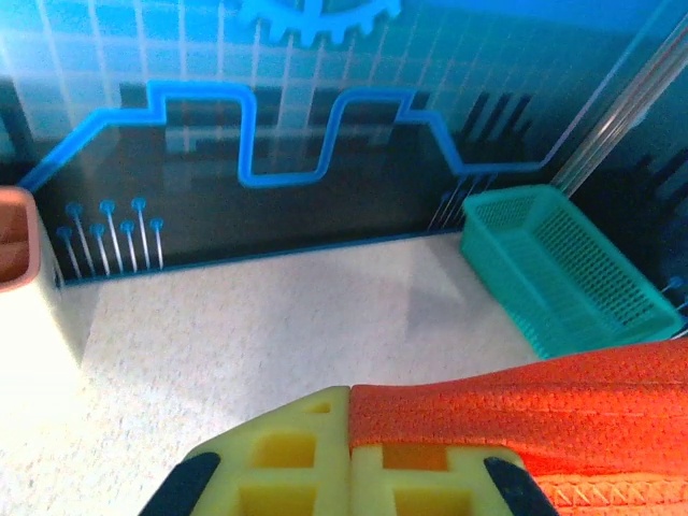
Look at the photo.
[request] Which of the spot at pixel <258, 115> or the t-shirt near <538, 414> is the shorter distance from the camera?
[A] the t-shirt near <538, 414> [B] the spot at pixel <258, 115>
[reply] A
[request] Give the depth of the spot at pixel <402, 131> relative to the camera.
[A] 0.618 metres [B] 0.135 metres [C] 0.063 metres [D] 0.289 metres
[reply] A
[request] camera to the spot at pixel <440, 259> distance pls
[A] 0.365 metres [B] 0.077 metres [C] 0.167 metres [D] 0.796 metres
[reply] D
